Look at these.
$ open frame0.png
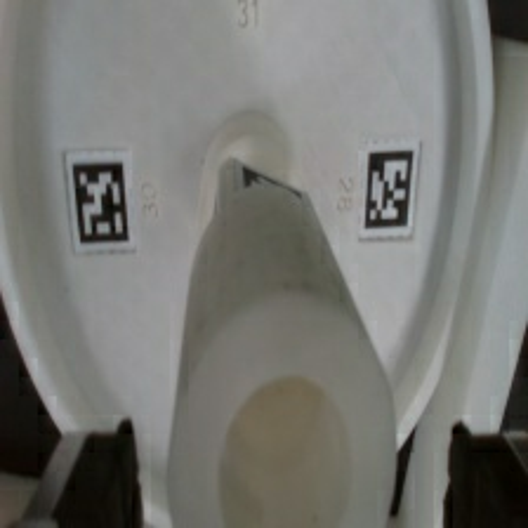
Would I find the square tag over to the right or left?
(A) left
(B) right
(A)

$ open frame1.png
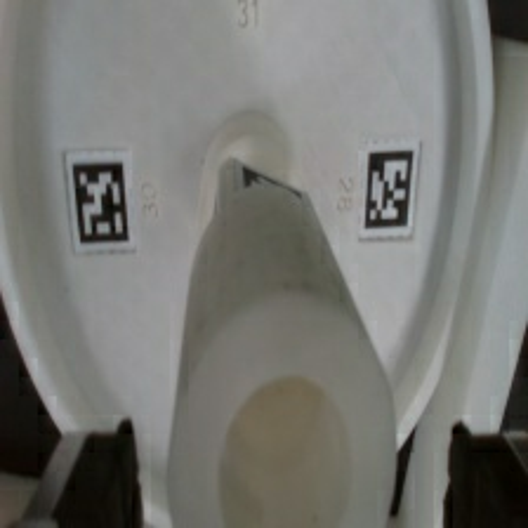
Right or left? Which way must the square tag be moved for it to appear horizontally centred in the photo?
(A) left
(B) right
(B)

